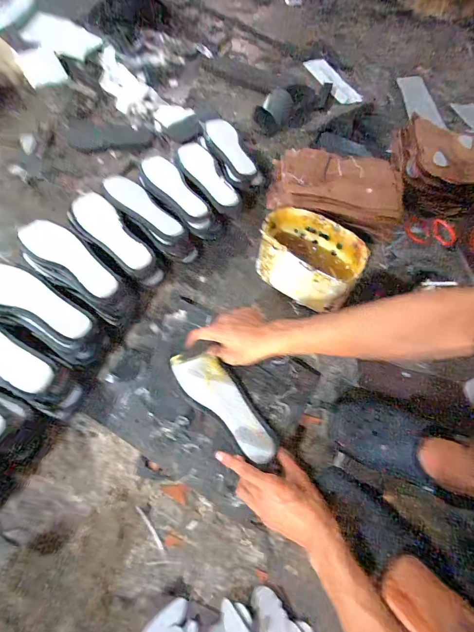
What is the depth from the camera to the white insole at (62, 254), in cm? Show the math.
Edges: (24, 226), (118, 289)
Physical span across the line of sight ≈ 20.8 cm
Span in pixels = sqrt((118 - 24)^2 + (289 - 226)^2) = 113 px
Focal length ≈ 320 px
Depth = focal length * physical span / span in pixels = 320 * 20.8 / 113 = 58.9 cm
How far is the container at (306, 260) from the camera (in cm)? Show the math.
Edges: (262, 222), (359, 278)
Physical span across the line of sight ≈ 22.2 cm
Span in pixels = sqrt((359 - 262)^2 + (278 - 222)^2) = 112 px
Depth = focal length * physical span / span in pixels = 320 * 22.2 / 112 = 63.4 cm
